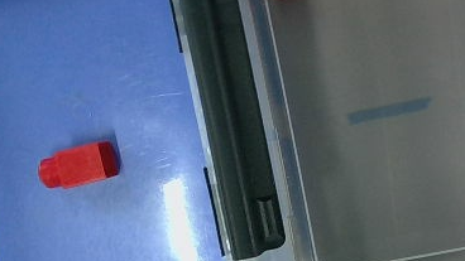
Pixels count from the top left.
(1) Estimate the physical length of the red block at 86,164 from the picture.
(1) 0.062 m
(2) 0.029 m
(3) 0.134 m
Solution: (1)
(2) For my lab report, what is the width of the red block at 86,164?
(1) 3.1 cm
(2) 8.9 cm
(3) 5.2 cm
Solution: (1)
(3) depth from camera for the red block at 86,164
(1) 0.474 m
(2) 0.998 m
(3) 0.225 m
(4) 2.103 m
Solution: (1)
